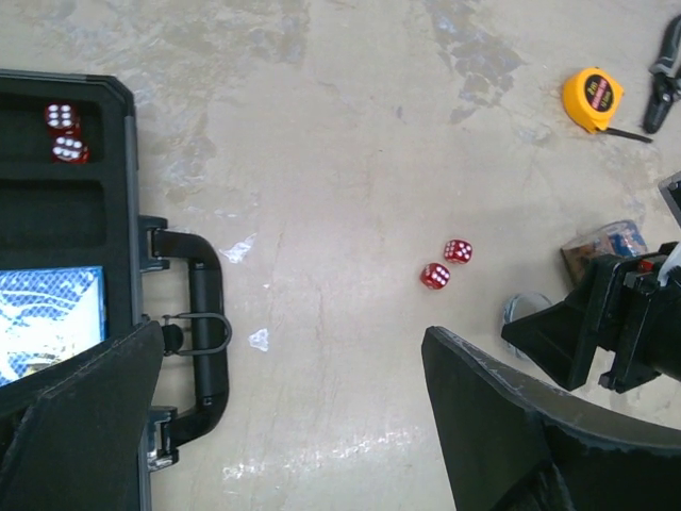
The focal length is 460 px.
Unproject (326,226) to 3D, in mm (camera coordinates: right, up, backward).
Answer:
(-12, 24, -380)

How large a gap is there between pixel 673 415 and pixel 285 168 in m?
0.48

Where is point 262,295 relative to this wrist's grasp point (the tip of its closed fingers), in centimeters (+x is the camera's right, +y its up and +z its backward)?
(-4.5, -0.6, -20.8)

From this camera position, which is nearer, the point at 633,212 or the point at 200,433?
the point at 200,433

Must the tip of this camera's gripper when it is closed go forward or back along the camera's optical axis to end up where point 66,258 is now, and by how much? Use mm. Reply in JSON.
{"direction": "forward", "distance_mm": 111}

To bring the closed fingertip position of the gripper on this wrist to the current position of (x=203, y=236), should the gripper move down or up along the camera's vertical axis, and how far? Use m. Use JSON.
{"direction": "up", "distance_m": 0.039}

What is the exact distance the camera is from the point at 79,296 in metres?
0.25

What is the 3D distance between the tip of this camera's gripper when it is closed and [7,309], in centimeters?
19.1

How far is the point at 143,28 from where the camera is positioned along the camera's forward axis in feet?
1.12

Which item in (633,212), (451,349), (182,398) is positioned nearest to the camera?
(451,349)

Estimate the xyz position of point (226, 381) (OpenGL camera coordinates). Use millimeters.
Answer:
(-82, -91, -325)

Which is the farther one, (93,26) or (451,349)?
(93,26)

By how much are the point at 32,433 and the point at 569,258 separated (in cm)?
46.7

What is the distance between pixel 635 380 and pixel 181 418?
0.31 m

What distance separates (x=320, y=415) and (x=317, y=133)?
23.0cm

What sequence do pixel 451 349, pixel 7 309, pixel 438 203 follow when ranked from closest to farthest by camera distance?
pixel 451 349, pixel 7 309, pixel 438 203

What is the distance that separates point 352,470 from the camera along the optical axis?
36.8 cm

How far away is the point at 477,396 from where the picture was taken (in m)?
0.10

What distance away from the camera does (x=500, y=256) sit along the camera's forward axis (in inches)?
17.37

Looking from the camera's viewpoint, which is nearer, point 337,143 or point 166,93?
point 166,93

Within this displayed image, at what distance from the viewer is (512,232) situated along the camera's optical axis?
0.45 metres

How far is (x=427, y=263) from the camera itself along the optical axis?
411 millimetres

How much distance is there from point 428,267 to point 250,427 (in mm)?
195

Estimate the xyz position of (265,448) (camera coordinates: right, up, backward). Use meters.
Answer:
(-0.057, -0.147, -0.344)

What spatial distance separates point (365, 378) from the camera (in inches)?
14.93

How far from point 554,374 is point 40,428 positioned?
358 millimetres

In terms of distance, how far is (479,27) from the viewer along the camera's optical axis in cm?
46.1
